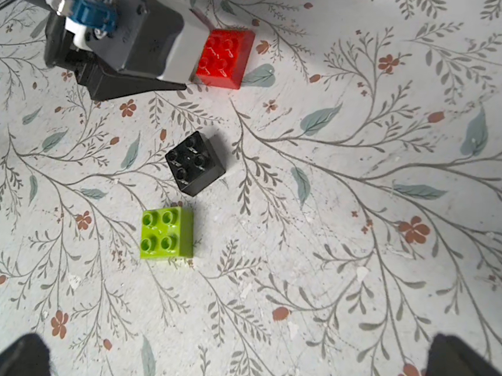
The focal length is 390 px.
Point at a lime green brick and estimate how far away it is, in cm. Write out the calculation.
Position in the image: (168, 223)
Edges: (141, 232), (192, 232)
Span in the image = 192 − 141 = 51 px
True span ≈ 3.6 cm
Distance = focal length × true span ÷ span in the image = 390 × 3.6 ÷ 51 = 27.5 cm
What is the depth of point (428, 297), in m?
0.221
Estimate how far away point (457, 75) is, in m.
0.254
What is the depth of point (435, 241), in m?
0.229
